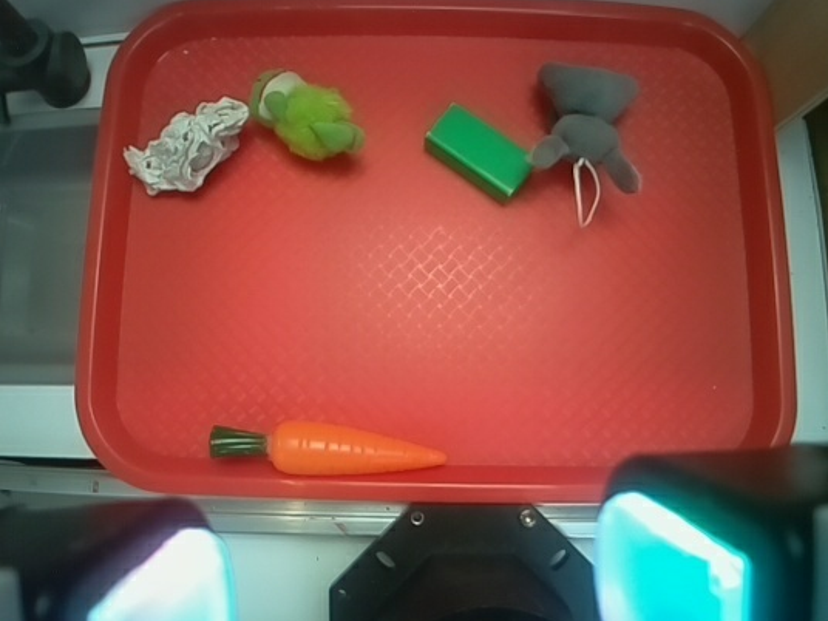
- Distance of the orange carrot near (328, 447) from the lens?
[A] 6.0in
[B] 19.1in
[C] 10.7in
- [C]
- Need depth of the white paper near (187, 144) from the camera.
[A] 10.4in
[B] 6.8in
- [A]
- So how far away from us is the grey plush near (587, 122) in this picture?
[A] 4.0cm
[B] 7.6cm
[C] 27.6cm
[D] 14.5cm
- [C]
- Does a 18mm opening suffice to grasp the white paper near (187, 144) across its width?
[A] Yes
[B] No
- [B]
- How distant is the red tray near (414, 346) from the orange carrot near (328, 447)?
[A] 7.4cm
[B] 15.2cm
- [A]
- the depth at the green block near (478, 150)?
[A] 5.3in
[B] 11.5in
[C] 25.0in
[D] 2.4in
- [B]
